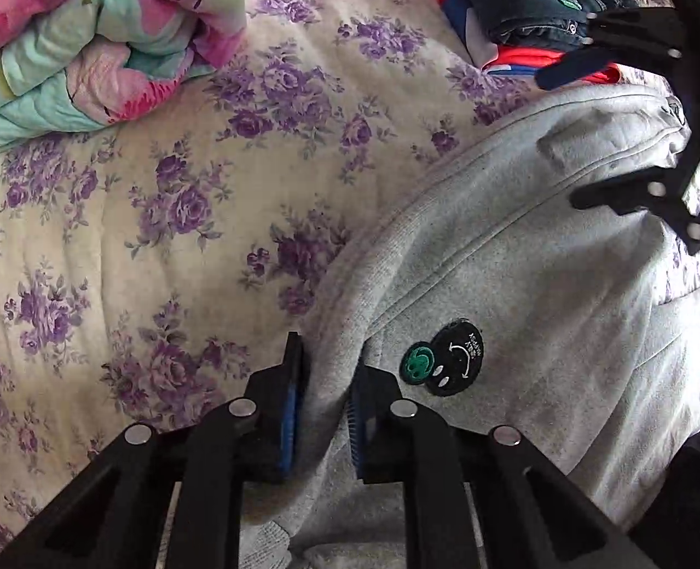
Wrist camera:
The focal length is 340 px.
Query: Okay, how far behind the purple-flowered bedspread at x=160, y=230 does the grey sweatpants at x=543, y=285 sit?
[A] 63 millimeters
[B] 125 millimeters
[C] 16 millimeters
[D] 32 millimeters
Result: [A]
Query: Of pixel x=258, y=465 and pixel x=87, y=208, which one is farther from the camera?
[A] pixel x=258, y=465
[B] pixel x=87, y=208
Result: [B]
Query: Of pixel x=322, y=219 and pixel x=449, y=240, is the latter farther from the camera?
[A] No
[B] Yes
Result: [B]
Query: Does pixel x=81, y=396 lie farther from the camera than pixel x=410, y=115?
[A] No
[B] Yes
Result: [A]
Query: Work out how far pixel x=63, y=134 is from the camera's viewpoint.
[A] 129 millimeters
[B] 74 millimeters
Result: [A]
